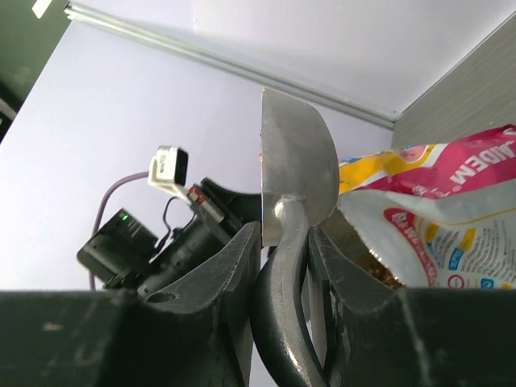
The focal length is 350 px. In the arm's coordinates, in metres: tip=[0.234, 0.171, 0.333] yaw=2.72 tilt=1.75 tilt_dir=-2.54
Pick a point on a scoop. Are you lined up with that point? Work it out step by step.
Scoop: pixel (300, 164)
Going straight down, the gripper lands at: (281, 233)
Offset right in the image ≈ 0.026 m
Offset up in the image ≈ 0.025 m
Image right, in the arm's axes = (cos(yaw), sin(yaw)) = (cos(2.72), sin(2.72)) = (-0.912, 0.409)
Image up, in the arm's axes = (-sin(yaw), cos(yaw)) = (-0.409, -0.912)
Move = offset right · image right + offset up · image up = 0.026 · (-0.912, 0.409) + 0.025 · (-0.409, -0.912) = (-0.034, -0.012) m
New position = tip + move = (0.234, 0.171) + (-0.034, -0.012) = (0.200, 0.159) m
Distance to move = √((-0.034)² + (-0.012)²) = 0.036 m
Lined up (within 0.02 m)? 0.036 ≥ 0.02, so no
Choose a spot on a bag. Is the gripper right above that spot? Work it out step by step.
Bag: pixel (451, 207)
Going straight down, the gripper lands at: (281, 233)
Offset right in the image ≈ 0.010 m
Offset up in the image ≈ 0.141 m
Image right, in the arm's axes = (cos(yaw), sin(yaw)) = (cos(2.72), sin(2.72)) = (-0.912, 0.409)
Image up, in the arm's axes = (-sin(yaw), cos(yaw)) = (-0.409, -0.912)
Move = offset right · image right + offset up · image up = 0.010 · (-0.912, 0.409) + 0.141 · (-0.409, -0.912) = (-0.067, -0.125) m
New position = tip + move = (0.234, 0.171) + (-0.067, -0.125) = (0.167, 0.046) m
Distance to move = √((-0.067)² + (-0.125)²) = 0.142 m
Lined up (within 0.02 m)? 0.142 ≥ 0.02, so no
